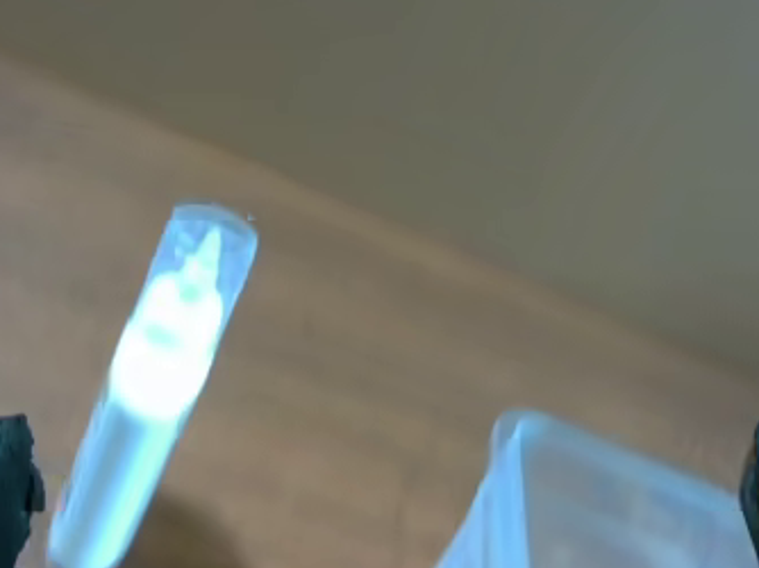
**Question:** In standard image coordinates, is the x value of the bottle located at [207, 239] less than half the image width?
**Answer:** Yes

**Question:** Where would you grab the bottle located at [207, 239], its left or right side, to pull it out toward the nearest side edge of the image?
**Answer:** Left

